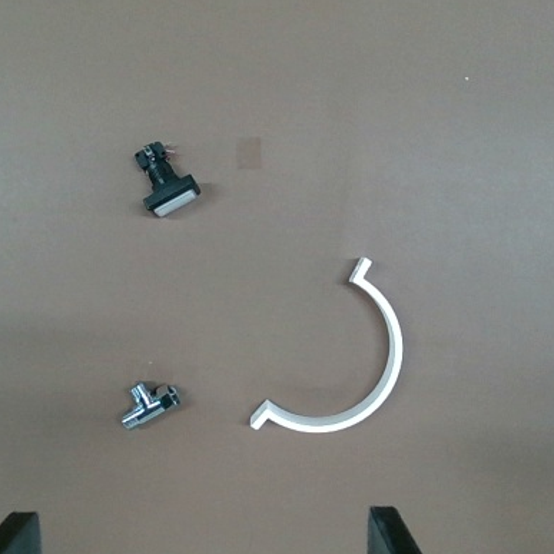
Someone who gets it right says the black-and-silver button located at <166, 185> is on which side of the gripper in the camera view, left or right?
left
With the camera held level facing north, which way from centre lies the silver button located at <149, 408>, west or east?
west
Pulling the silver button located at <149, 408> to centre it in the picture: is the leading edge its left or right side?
right
